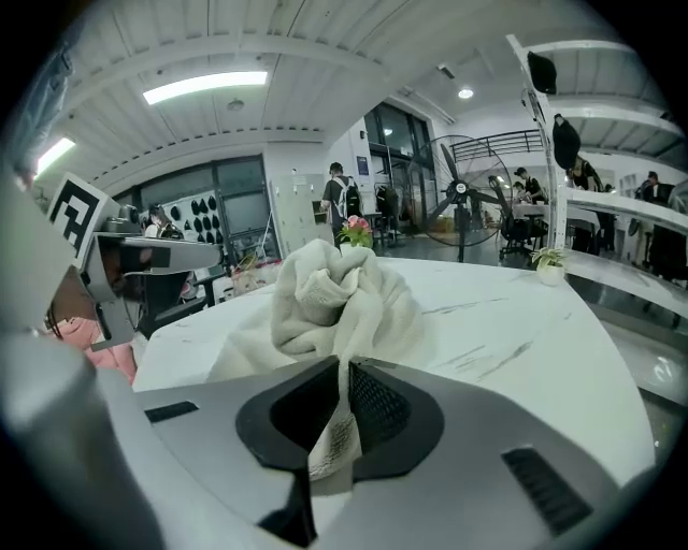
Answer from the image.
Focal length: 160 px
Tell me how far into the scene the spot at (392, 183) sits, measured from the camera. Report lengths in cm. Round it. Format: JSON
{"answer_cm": 421}

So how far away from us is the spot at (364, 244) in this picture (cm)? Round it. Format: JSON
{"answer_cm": 53}

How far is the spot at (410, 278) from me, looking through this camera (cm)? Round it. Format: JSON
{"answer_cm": 36}

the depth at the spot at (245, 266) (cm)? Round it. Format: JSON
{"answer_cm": 254}

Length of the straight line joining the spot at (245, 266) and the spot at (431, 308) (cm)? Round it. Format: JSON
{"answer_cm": 296}

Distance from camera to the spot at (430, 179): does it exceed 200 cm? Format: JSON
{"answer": false}

